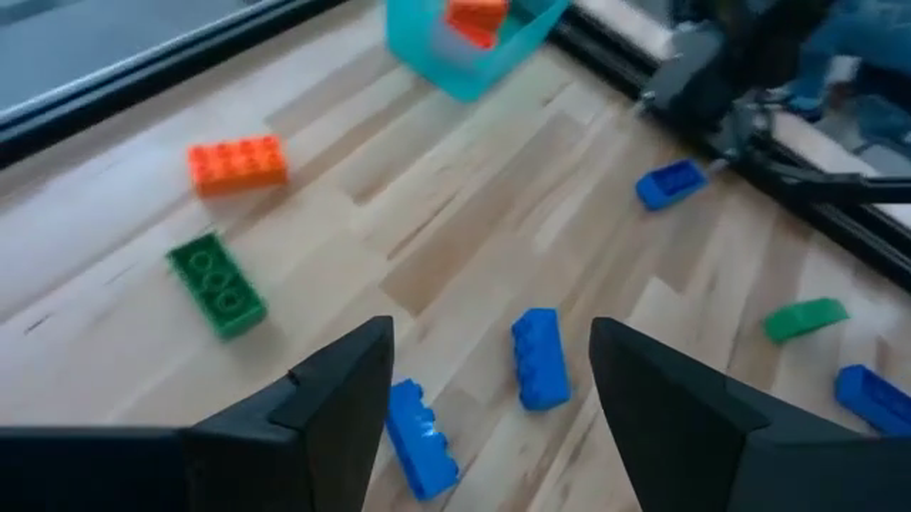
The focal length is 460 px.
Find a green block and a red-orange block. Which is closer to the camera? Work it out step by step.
Green block: at (232, 306), depth: about 28.5 cm
Red-orange block: at (238, 165), depth: about 33.2 cm
Comparison: 28.5 < 33.2
Closer to the camera: green block
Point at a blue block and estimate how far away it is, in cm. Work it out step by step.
Location: (545, 391)
Edges: (534, 308), (547, 408)
Size in pixels = sqrt((547 - 534)^2 + (408 - 308)^2) = 101 px
True size: about 6.7 cm
Distance = focal length * true size / size in pixels = 460 * 6.7 / 101 = 30.5 cm
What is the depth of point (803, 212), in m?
0.50
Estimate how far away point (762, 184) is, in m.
0.51
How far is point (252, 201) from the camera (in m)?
0.34
